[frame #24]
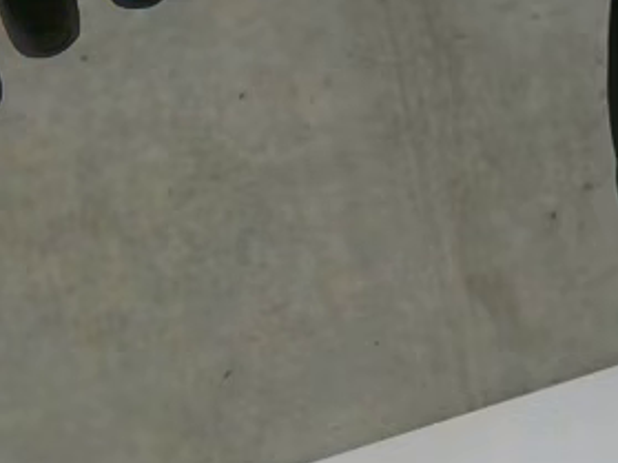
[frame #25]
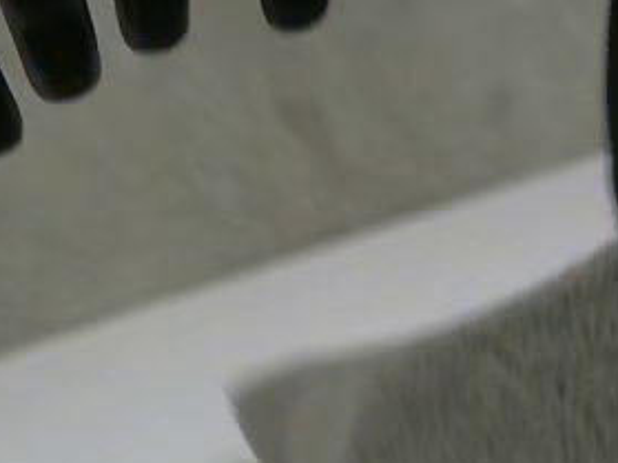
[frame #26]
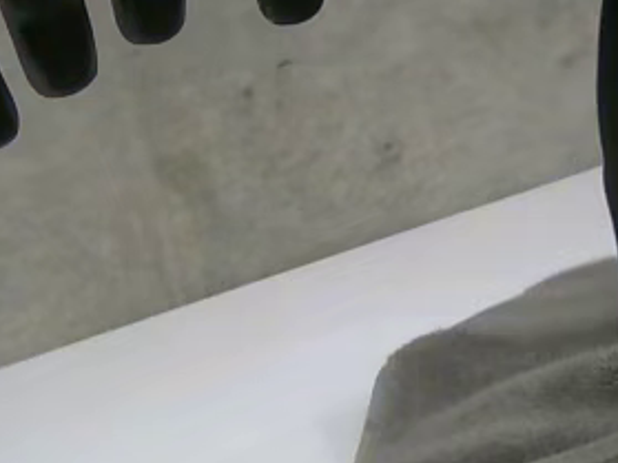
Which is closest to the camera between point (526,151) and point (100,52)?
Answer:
Point (100,52)
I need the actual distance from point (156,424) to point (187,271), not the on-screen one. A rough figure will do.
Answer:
20 cm
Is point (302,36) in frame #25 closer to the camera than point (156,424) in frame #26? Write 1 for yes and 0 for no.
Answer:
0
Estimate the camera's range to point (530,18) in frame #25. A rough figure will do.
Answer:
76 cm
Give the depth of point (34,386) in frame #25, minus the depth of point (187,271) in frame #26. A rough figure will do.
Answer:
-16 cm
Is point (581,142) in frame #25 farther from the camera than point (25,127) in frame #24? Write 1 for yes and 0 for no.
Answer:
1
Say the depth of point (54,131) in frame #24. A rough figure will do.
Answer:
68 cm
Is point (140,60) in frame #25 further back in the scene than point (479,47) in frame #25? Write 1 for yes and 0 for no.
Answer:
0
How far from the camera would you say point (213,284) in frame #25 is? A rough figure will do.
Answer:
68 cm
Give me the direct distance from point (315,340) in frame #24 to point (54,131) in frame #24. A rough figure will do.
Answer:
27 cm
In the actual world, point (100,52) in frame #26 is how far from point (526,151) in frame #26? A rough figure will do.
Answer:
40 cm
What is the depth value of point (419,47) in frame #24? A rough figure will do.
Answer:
72 cm
